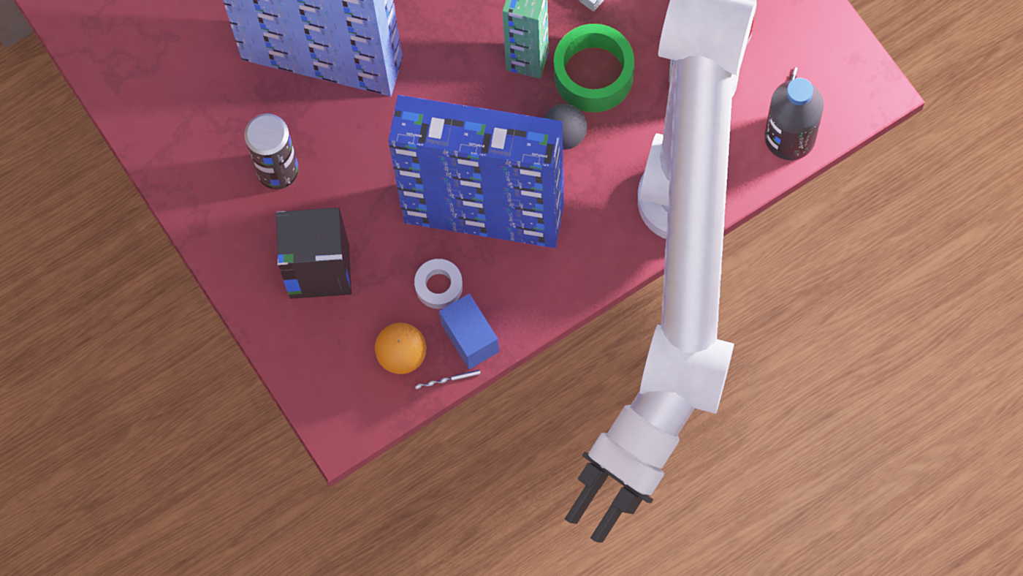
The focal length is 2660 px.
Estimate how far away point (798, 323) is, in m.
4.24
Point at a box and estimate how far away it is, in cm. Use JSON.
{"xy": [478, 170], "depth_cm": 307.0}
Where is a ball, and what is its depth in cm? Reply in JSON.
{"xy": [570, 123], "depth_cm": 328.4}
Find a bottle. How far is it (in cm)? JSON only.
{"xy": [793, 119], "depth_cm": 320.7}
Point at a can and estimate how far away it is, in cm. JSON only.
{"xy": [272, 151], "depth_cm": 320.0}
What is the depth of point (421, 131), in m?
3.03
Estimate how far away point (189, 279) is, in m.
4.28
